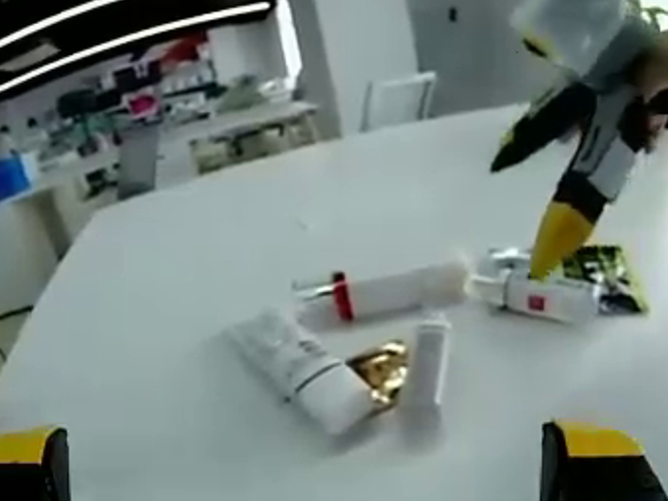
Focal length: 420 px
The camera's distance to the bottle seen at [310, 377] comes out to 10.7 inches.
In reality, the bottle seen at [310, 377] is 1.7 inches wide.
